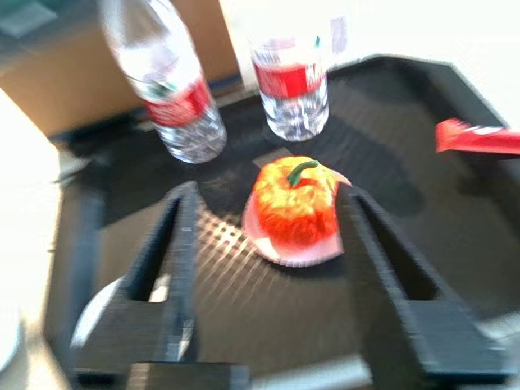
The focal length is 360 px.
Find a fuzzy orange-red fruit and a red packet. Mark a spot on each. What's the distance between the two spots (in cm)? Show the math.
Fuzzy orange-red fruit: pixel (294, 205), depth ≈ 29.8 cm
Red packet: pixel (510, 142), depth ≈ 28.5 cm
Difference across the image ≈ 17.9 cm
Depth difference = 29.8 - 28.5 = 1.3 cm
Total distance = √(difference across the image² + depth difference²) = √(17.9² + 1.3²) = 17.9 cm
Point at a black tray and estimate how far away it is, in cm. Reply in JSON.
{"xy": [465, 224], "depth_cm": 30.9}
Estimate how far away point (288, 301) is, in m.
0.308
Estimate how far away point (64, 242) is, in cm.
37.4
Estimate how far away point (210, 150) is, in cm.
40.9
